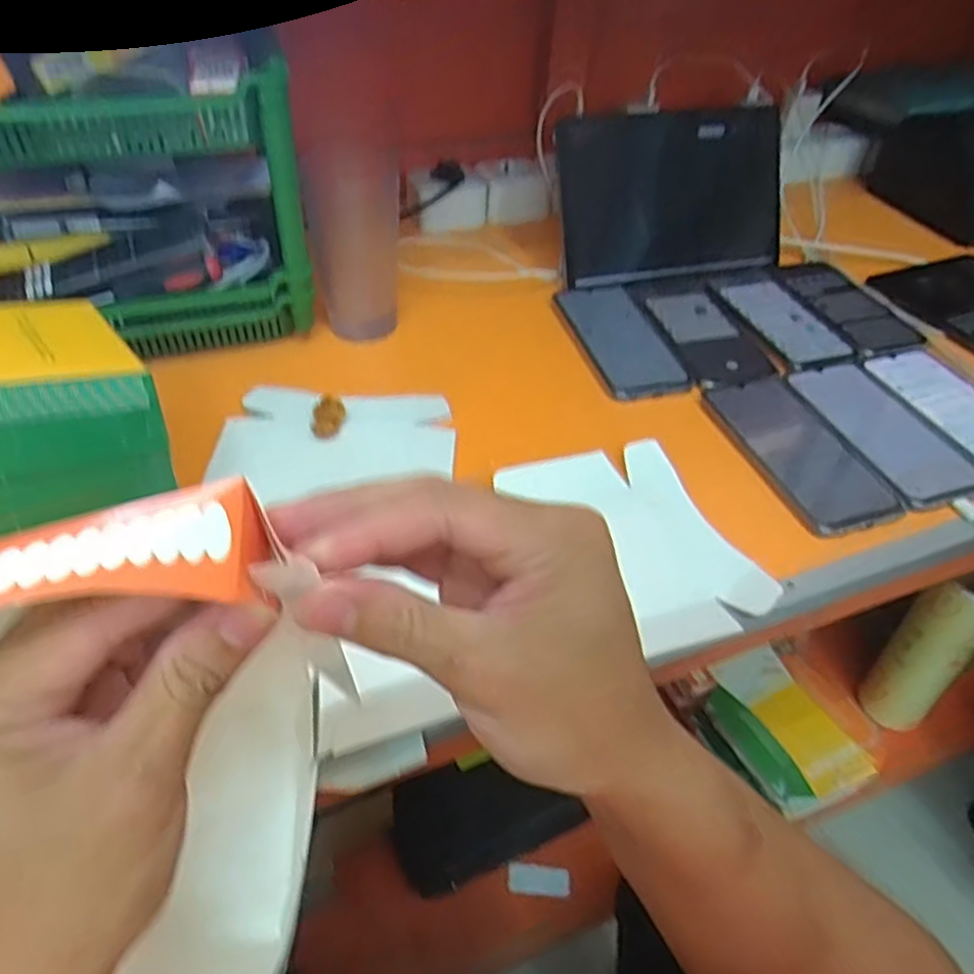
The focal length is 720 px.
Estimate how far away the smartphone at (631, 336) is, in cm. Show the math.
Opposite edges: (585, 288), (656, 395)
Actual size across the view ≈ 11.8 cm
Apparent size = √((656 − 585)² + (395 − 288)²) = 128 px
Depth = focal length × actual size / apparent size = 720 × 11.8 / 128 = 66.4 cm
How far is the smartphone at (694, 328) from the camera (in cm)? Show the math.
Opposite edges: (631, 291), (775, 371)
Actual size across the view ≈ 15.6 cm
Apparent size = √((775 − 631)² + (371 − 291)²) = 165 px
Depth = focal length × actual size / apparent size = 720 × 15.6 / 165 = 68.1 cm
